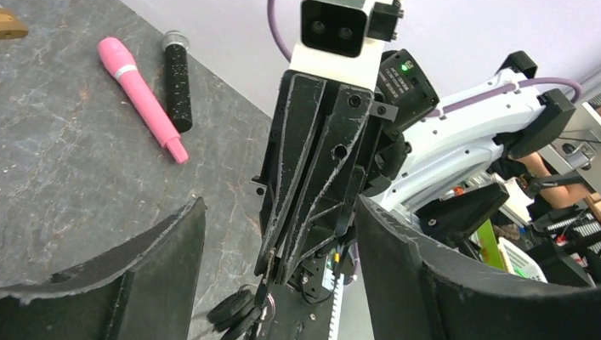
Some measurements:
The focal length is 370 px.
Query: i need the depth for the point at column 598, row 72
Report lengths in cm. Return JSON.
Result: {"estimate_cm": 69.3}
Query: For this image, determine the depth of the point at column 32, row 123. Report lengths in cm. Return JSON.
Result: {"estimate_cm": 45.0}
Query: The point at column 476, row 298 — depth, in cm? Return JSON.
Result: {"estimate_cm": 5.5}
